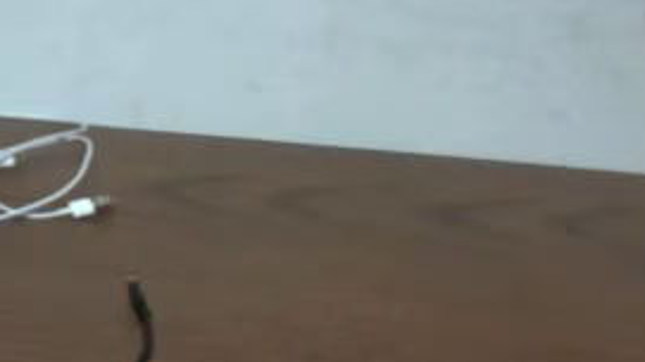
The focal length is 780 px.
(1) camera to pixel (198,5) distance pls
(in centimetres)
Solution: 57.2 centimetres
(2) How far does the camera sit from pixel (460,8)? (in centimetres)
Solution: 59.4 centimetres
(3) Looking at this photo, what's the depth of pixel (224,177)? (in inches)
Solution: 21.8 inches
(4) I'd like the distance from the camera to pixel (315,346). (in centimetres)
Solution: 39.4 centimetres
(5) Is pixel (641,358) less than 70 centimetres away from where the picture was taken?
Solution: yep
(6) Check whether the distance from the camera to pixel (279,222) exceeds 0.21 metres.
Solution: yep
